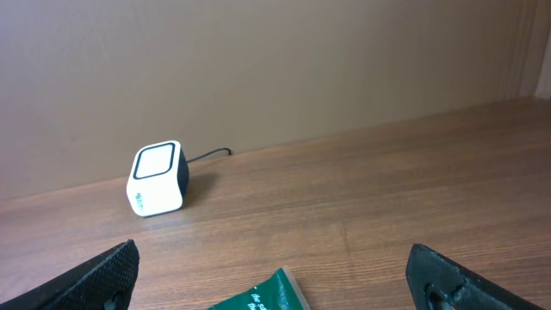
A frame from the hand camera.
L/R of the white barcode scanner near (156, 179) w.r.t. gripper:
left
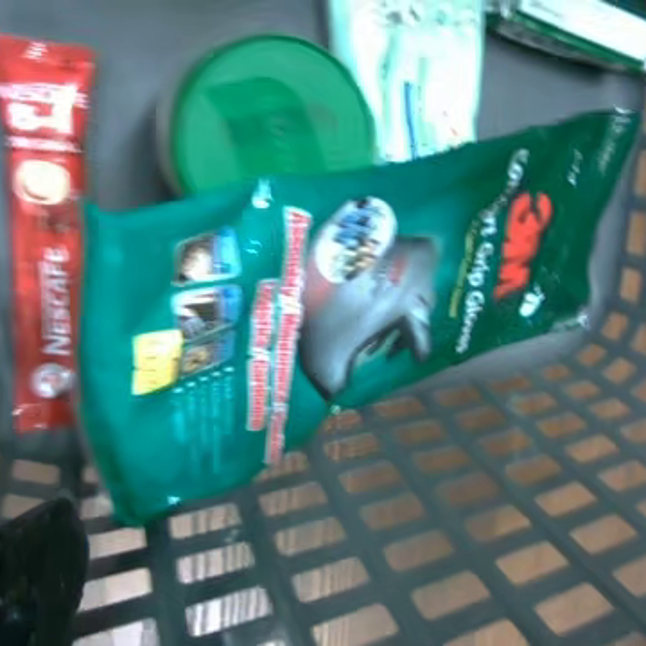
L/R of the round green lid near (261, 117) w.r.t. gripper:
left
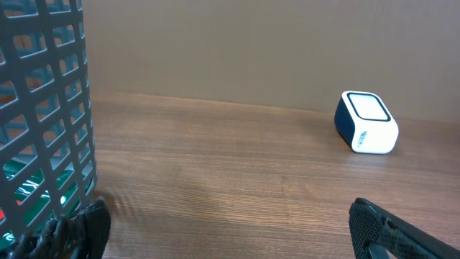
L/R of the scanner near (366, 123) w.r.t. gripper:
right
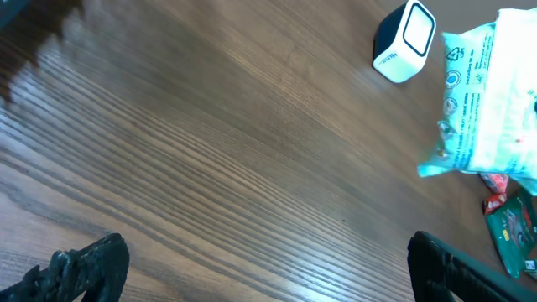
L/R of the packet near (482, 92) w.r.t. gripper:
right
